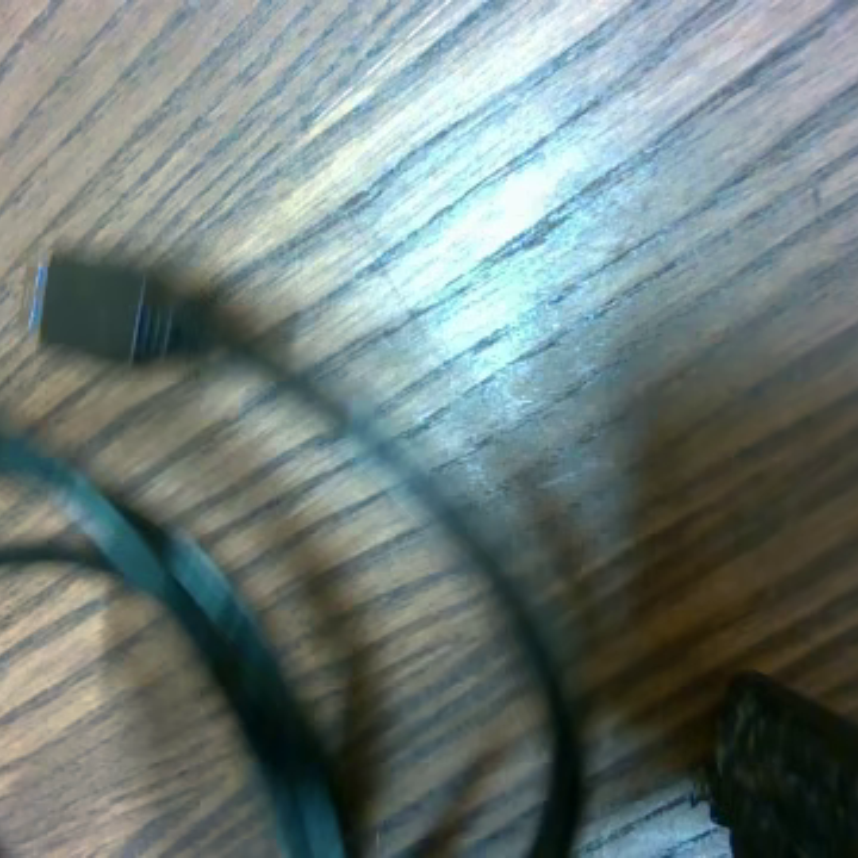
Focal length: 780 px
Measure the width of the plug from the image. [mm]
15 millimetres
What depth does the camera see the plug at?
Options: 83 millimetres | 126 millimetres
126 millimetres
